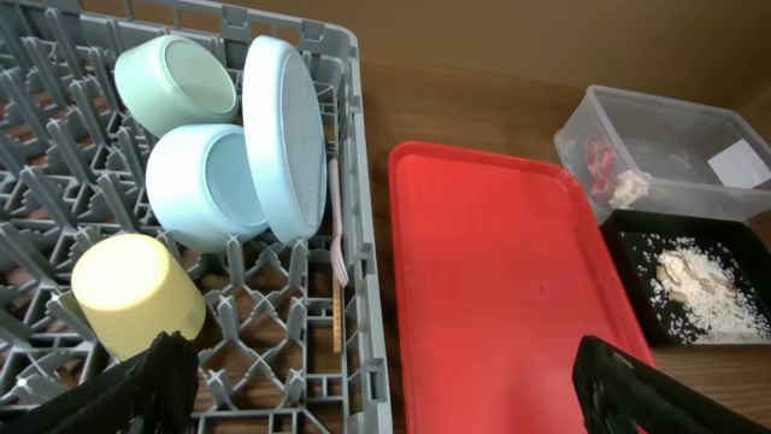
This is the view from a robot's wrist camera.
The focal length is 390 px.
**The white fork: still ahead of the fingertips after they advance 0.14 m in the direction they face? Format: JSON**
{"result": true}

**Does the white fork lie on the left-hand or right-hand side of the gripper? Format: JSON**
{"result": "left"}

